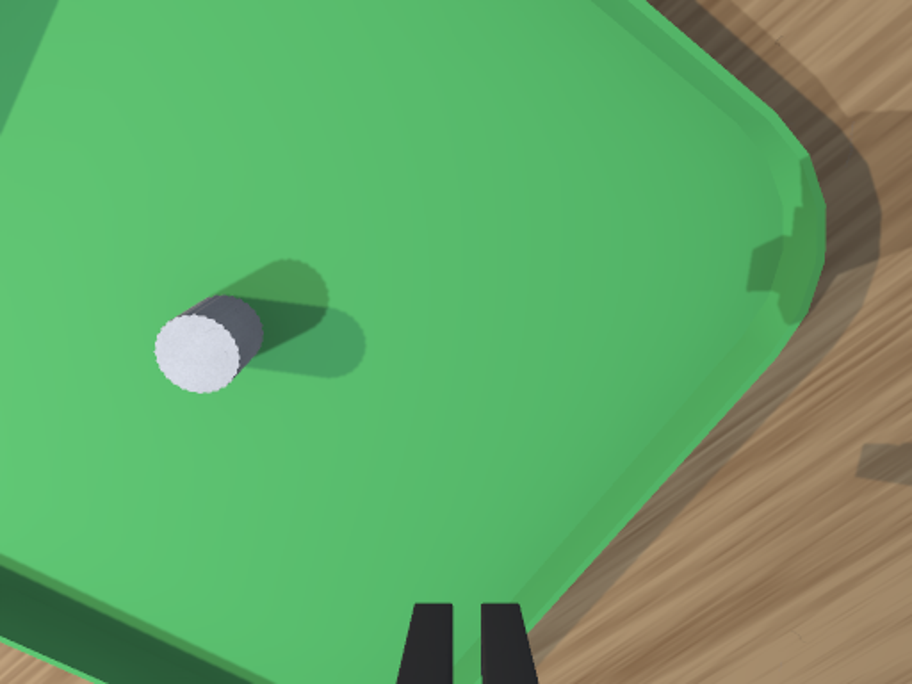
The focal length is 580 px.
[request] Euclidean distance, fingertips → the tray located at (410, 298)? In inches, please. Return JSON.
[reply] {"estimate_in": 4.1}
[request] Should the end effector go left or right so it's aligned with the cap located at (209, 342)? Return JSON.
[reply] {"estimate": "left"}
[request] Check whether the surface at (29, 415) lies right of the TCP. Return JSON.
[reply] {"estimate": false}
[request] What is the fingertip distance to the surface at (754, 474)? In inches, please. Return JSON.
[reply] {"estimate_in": 6.0}
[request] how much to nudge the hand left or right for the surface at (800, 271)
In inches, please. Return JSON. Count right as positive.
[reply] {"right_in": 3.9}
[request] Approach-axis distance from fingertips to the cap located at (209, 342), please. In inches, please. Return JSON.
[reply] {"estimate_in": 2.8}
